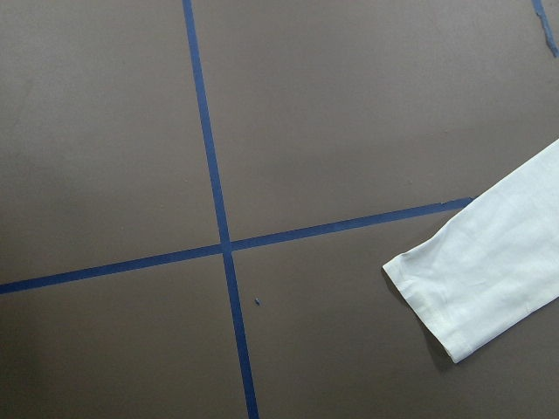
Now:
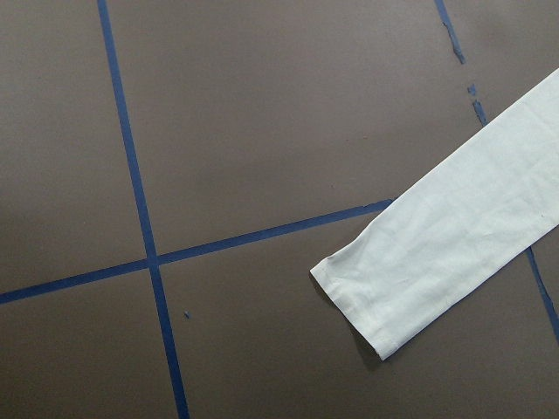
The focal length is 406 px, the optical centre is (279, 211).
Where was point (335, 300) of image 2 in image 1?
[408, 298]
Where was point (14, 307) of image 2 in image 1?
[94, 283]
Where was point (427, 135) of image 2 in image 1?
[513, 132]
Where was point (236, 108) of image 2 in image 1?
[313, 97]
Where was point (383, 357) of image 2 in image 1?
[455, 360]
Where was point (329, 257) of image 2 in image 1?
[404, 254]
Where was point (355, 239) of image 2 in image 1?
[431, 237]
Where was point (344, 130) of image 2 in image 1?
[424, 123]
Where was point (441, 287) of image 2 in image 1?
[521, 292]
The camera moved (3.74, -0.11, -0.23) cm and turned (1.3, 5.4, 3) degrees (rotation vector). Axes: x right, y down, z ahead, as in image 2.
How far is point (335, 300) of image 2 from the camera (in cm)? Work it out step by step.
Same point in image 1: (408, 298)
Lens distortion: small
Without the rotation = (408, 298) rotated by (-1.3, -5.4, -3) degrees = (372, 300)
Parallax in x = 372 − 335 = 37 px
Pixels from centre = 372 − 279 = 93 px
Depth = (focal length × move right − pixels from centre × move ahead) / parallax = (406 × 3.74 − 93 × (-0.23)) / 37 = (1518.44 − (-21.39)) / 37 = 1539.83 / 37 = 41.6 cm
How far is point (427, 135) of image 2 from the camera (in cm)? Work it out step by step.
Same point in image 1: (513, 132)
Lens distortion: small
Without the rotation = (513, 132) rotated by (-1.3, -5.4, -3) degrees = (460, 134)
Parallax in x = 460 − 427 = 33 px
Pixels from centre = 460 − 279 = 181 px
Depth = (focal length × move right − pixels from centre × move ahead) / parallax = (406 × 3.74 − 181 × (-0.23)) / 33 = (1518.44 − (-41.63)) / 33 = 1560.07 / 33 = 47.3 cm
